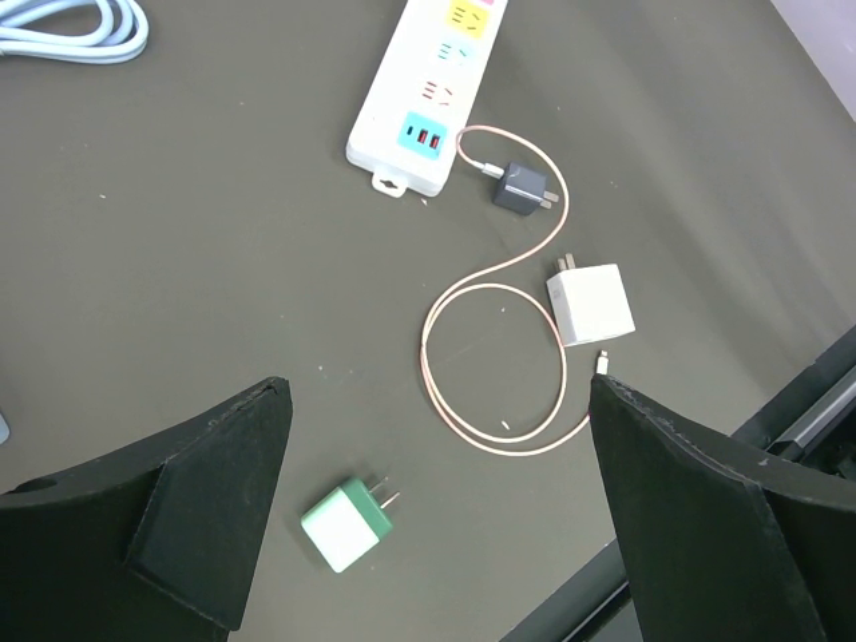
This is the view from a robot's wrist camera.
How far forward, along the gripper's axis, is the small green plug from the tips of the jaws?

Around 3.1 cm

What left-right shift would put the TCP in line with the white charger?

Right 11.8 cm

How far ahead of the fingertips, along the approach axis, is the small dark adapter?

Around 26.6 cm

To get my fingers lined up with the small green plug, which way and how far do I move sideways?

Left 5.7 cm

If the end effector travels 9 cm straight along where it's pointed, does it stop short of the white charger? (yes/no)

Yes

